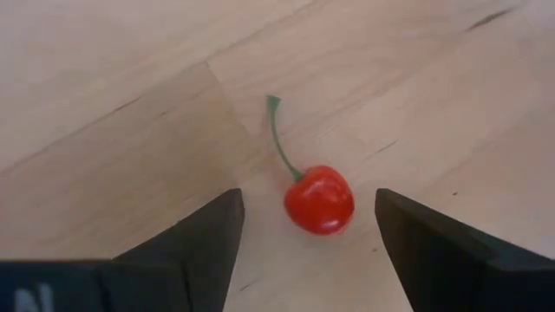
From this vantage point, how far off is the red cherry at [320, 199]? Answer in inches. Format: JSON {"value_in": 3.8}
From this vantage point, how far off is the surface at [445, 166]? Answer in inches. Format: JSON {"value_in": 5.2}
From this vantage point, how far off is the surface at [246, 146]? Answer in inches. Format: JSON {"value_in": 4.3}
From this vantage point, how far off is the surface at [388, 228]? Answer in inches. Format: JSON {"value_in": 3.7}
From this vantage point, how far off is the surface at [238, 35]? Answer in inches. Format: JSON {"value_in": 4.1}
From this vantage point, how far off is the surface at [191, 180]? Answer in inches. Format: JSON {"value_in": 4.2}
